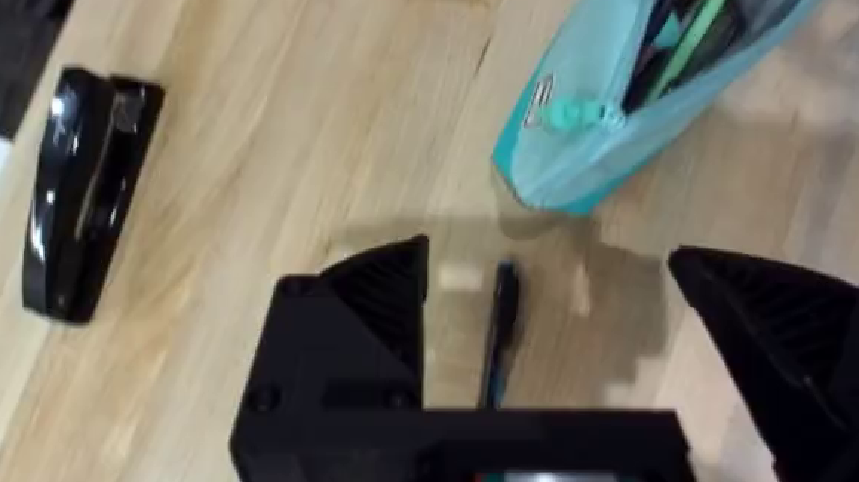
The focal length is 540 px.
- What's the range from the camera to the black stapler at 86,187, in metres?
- The black stapler at 86,187 sits about 0.363 metres away.
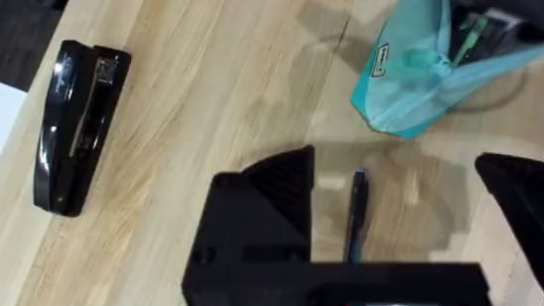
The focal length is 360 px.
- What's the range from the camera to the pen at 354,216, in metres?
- The pen at 354,216 sits about 0.357 metres away.
